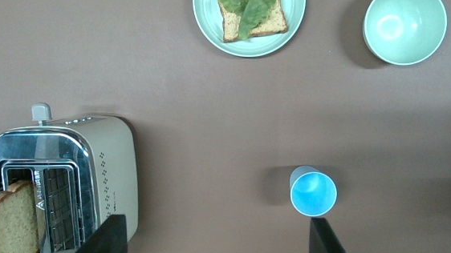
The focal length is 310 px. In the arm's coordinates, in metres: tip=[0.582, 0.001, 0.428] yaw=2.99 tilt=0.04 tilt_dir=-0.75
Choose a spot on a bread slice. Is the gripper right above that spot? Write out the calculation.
Bread slice: at (8, 225)
Where the gripper would land: (241, 134)
Offset right in the image ≈ -0.308 m
Offset up in the image ≈ -0.094 m
Image right, in the arm's axes = (cos(yaw), sin(yaw)) = (cos(2.99), sin(2.99)) = (-0.989, 0.151)
Image up, in the arm's axes = (-sin(yaw), cos(yaw)) = (-0.151, -0.989)
Move = offset right · image right + offset up · image up = -0.308 · (-0.989, 0.151) + (-0.094) · (-0.151, -0.989) = (0.319, 0.046) m
Target = tip + move = (0.582, 0.001) + (0.319, 0.046) = (0.901, 0.047) m
Length of the move = √(0.319² + 0.046²) = 0.322 m
Lined up (within 0.02 m)? 0.322 ≥ 0.02, so no
